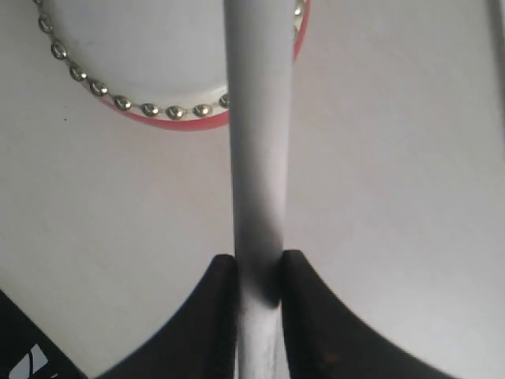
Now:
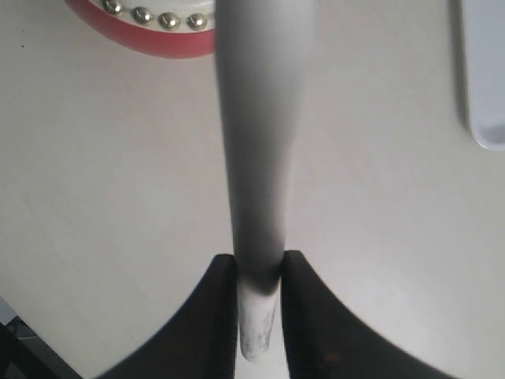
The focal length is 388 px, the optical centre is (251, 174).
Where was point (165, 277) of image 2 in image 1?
hidden
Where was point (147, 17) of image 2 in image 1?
[155, 111]
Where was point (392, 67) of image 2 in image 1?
[430, 111]
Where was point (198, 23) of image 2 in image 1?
[204, 112]
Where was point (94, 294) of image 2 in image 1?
[133, 343]
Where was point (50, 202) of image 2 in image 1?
[92, 258]
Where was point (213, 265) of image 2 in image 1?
on the gripper
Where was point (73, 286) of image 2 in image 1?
[114, 334]
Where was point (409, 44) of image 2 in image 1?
[448, 86]
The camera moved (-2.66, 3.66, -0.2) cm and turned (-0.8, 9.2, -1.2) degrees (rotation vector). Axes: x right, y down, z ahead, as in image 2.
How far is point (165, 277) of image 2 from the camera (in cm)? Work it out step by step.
In image 1: hidden, so can't triangulate
Depth ≈ 30.7 cm
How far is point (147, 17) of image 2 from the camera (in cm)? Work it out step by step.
In image 1: (155, 111)
Lens distortion: small
Without the rotation = (155, 111) rotated by (0.8, -9.2, 1.2) degrees = (87, 99)
Shift in y = 99 − 17 = 82 px
Pixels from centre = 99 − 174 = -75 px
Depth = (focal length × move down − pixels from centre × move ahead) / shift = (388 × 3.66 − (-75) × (-0.2)) / 82 = (1420.08 − 15) / 82 = 1405.08 / 82 = 17.1 cm
